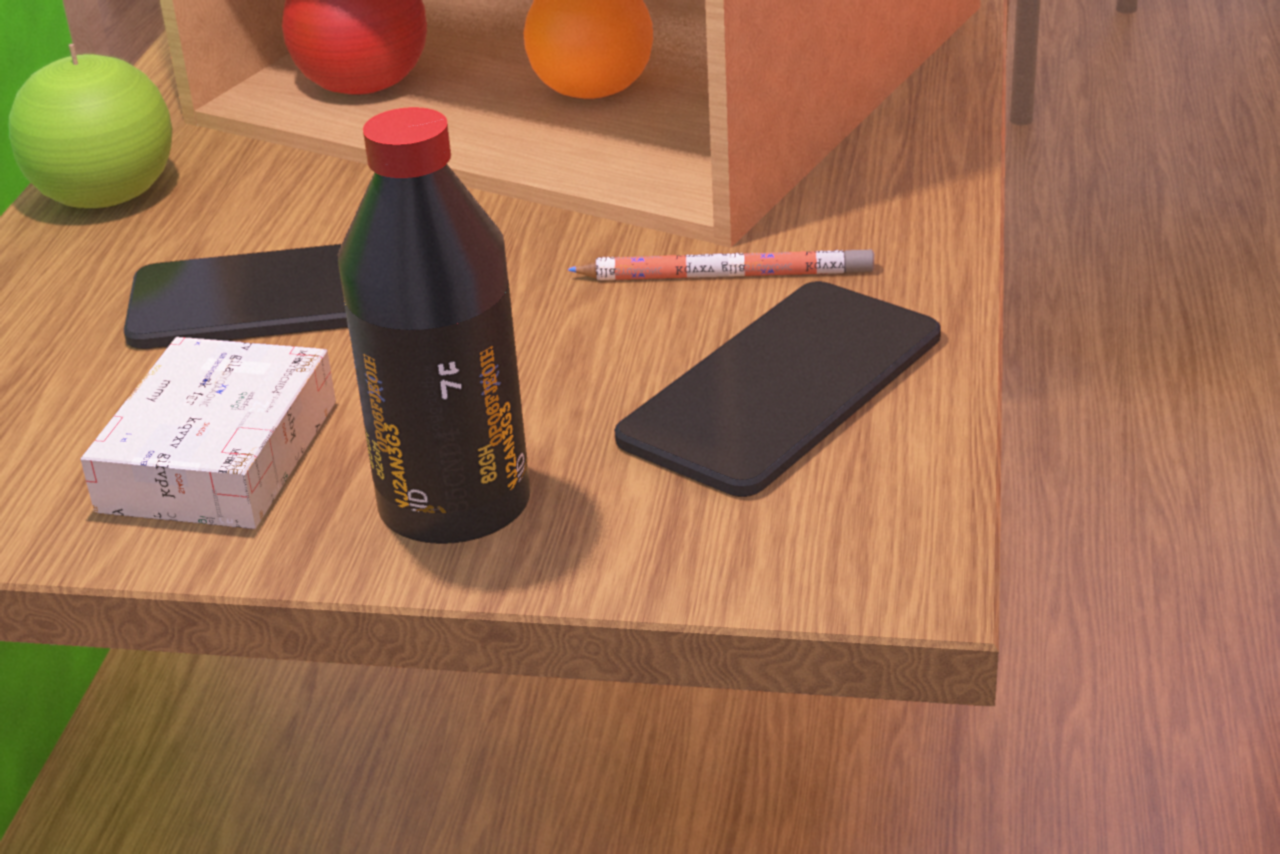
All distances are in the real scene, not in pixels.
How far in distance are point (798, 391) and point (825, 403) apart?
0.014 meters

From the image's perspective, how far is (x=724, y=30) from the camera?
0.880 metres

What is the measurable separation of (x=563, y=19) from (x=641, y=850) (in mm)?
679

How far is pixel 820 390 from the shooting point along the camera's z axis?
82.2 centimetres

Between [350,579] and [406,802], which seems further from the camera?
[406,802]

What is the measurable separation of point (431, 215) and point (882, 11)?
0.420 metres

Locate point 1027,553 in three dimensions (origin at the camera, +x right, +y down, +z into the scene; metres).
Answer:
(0.338, 0.110, 1.721)

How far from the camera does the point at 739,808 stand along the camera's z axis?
1486 mm

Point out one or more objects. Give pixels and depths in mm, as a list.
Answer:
- bottle [432,340]: 710 mm

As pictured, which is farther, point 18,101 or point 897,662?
point 18,101

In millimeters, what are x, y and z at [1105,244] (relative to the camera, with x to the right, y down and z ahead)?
(510, -200, 2161)

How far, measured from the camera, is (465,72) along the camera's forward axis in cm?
110.6

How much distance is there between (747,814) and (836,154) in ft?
2.075

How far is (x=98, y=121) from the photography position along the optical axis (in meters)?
0.964

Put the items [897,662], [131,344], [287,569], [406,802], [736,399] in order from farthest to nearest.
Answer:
[406,802] → [131,344] → [736,399] → [287,569] → [897,662]

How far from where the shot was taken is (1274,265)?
210.4 centimetres

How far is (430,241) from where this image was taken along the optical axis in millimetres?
697

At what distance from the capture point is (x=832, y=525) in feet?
2.488
